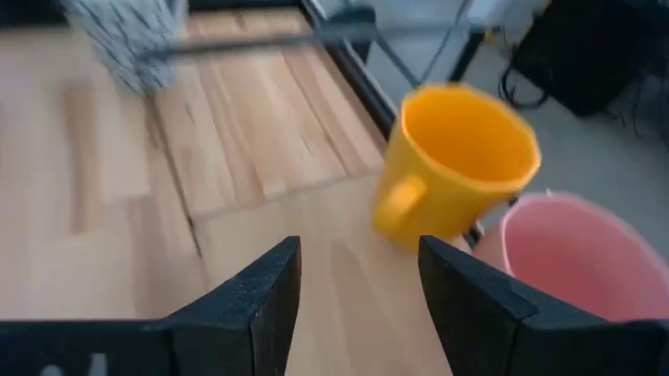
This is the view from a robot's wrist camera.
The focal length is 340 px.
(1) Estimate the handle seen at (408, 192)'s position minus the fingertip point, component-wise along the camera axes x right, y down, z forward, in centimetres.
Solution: (3.2, -1.7, 8.2)
